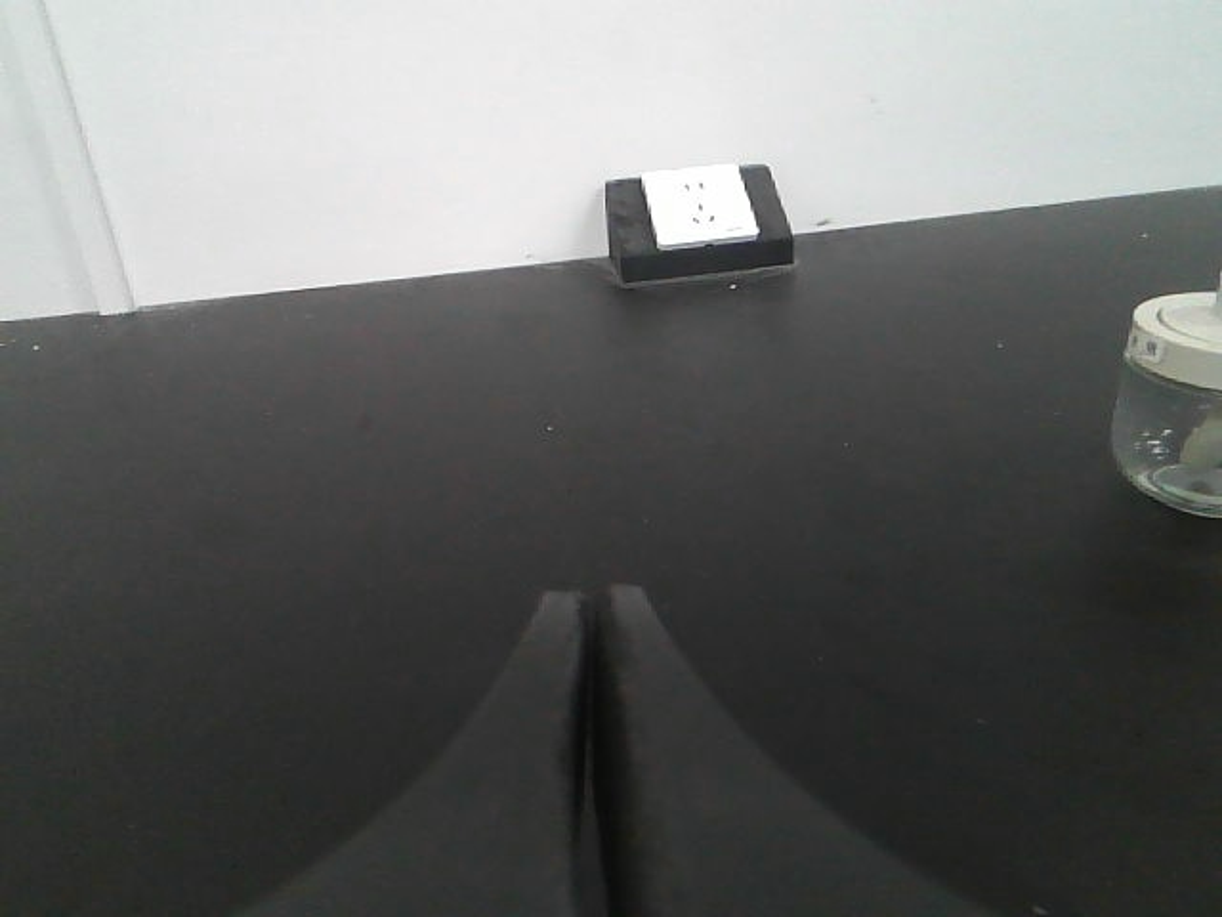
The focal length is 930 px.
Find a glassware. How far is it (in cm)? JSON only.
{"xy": [1179, 402], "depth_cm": 38.6}
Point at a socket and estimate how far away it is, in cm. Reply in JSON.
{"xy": [701, 218], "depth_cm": 78.7}
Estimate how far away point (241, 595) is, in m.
0.42
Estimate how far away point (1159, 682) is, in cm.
32.5
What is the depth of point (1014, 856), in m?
0.27
